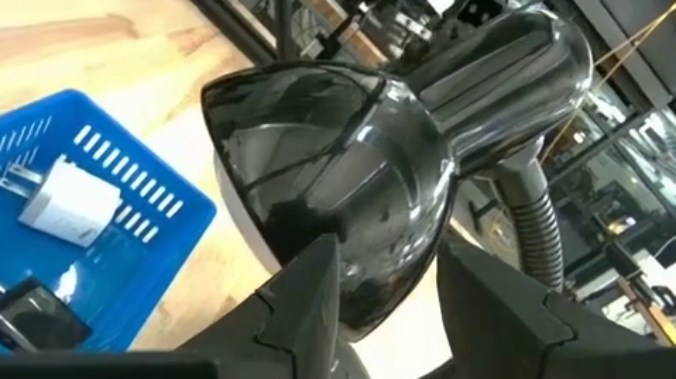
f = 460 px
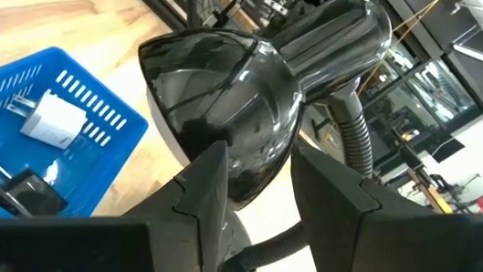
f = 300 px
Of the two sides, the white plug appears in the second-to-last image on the left.
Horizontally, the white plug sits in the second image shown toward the left.
